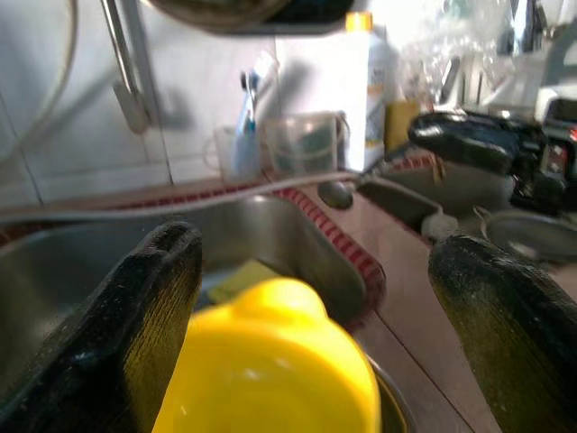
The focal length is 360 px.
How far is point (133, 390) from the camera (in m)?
0.062
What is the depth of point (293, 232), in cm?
52.8
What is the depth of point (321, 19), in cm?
54.6
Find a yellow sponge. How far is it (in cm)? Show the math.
Pixel: (253, 272)
Opposite edges: (208, 295), (267, 267)
Size in the image = √((267 − 208)² + (295 − 267)²) = 65 px
Real size ≈ 9.9 cm
Distance from the camera = focal length × real size / size in the image = 360 × 9.9 / 65 = 54.8 cm
